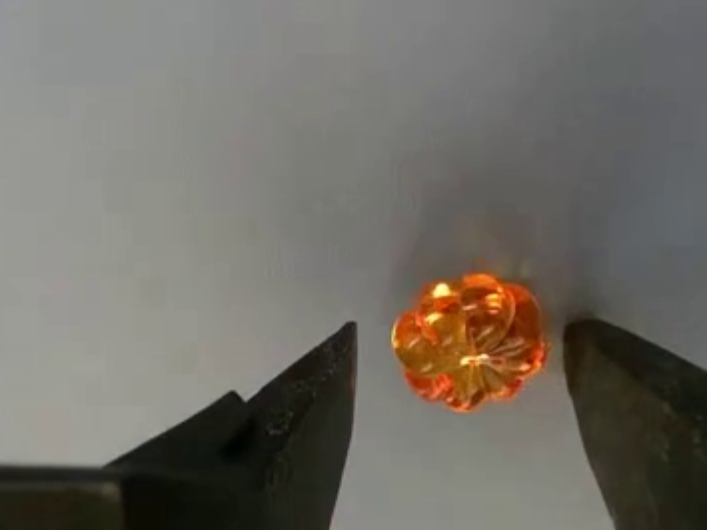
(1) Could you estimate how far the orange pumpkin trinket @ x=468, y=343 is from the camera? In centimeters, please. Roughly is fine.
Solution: about 10cm
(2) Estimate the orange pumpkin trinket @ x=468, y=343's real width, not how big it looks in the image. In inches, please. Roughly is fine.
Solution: about 1in
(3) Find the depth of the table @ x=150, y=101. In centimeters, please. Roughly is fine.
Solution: about 11cm
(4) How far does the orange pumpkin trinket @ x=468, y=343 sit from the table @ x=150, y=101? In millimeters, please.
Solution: about 69mm
